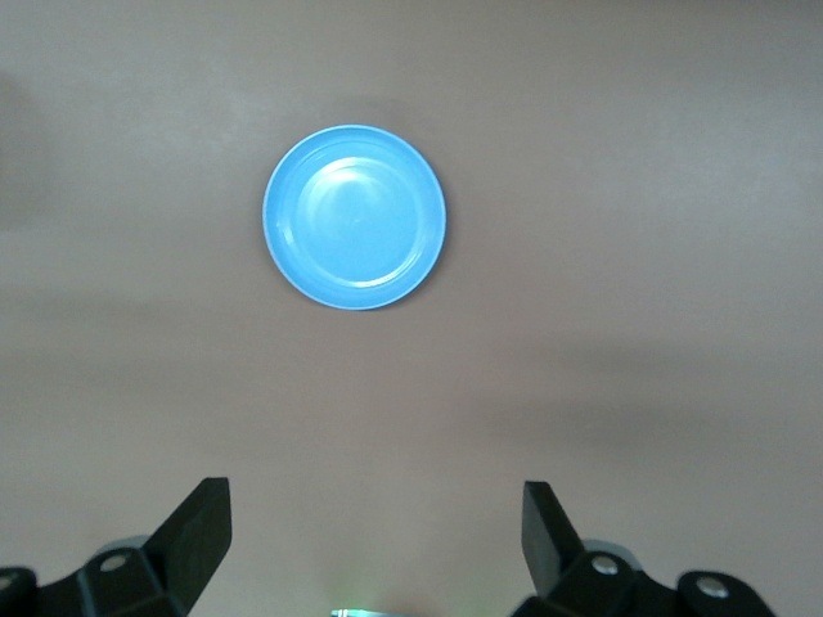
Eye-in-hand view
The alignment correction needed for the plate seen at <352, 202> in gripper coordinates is 5 cm left and 13 cm up.
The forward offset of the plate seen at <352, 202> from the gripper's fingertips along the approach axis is 41 cm.
